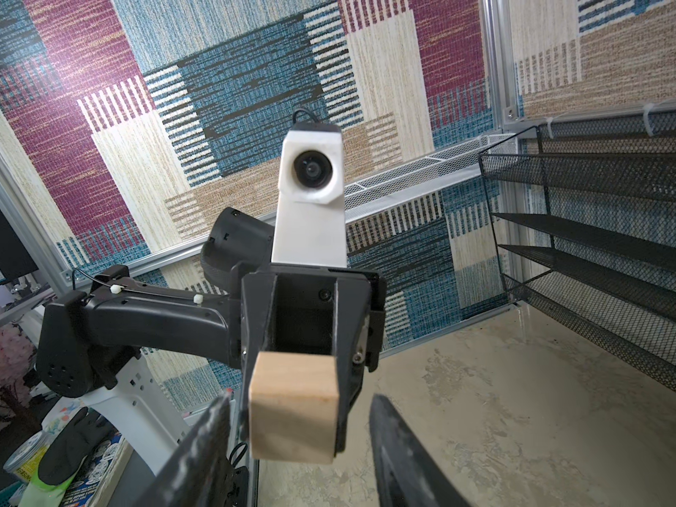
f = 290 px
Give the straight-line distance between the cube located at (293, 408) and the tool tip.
3 mm
